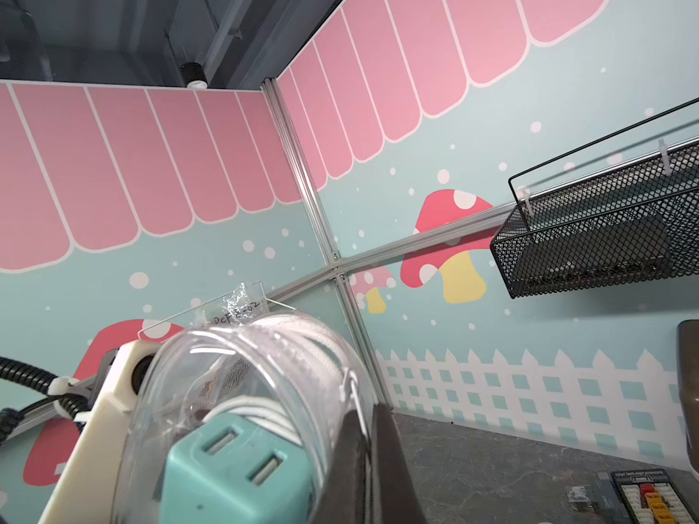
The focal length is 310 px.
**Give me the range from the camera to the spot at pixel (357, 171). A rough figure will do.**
about 79 centimetres

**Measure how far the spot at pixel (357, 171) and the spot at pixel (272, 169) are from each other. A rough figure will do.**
about 24 centimetres

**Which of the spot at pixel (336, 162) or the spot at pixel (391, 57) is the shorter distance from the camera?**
the spot at pixel (391, 57)

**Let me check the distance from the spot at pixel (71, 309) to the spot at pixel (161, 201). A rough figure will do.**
about 24 centimetres

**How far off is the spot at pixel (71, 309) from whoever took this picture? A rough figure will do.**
about 56 centimetres

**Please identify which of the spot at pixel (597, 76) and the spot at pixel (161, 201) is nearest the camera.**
the spot at pixel (597, 76)

